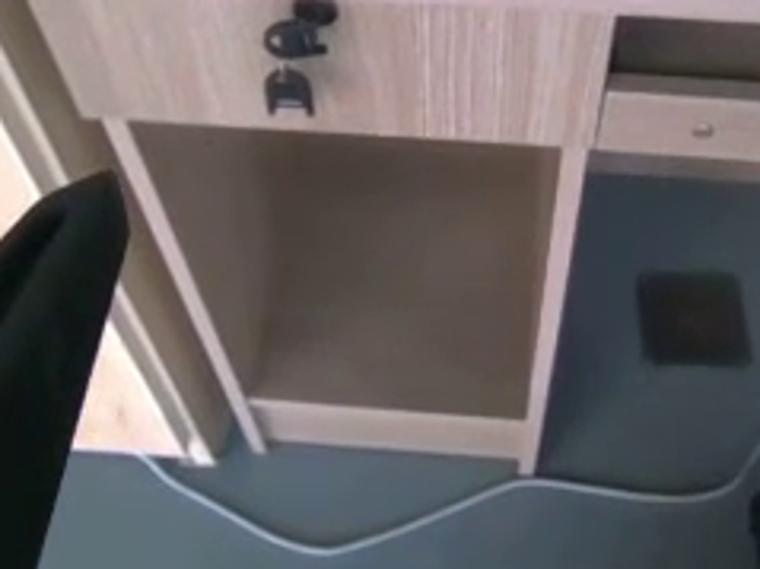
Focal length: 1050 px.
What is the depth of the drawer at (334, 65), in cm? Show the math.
True size ≈ 29.5 cm
Endpoints: (52, 50), (601, 81)
Apparent size = √((601 − 52)² + (81 − 50)²) = 550 px
Depth = focal length × true size ÷ apparent size = 1050 × 29.5 ÷ 550 = 56.3 cm
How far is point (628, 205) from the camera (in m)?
1.261
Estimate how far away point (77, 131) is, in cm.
64.9
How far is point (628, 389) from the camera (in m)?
1.139
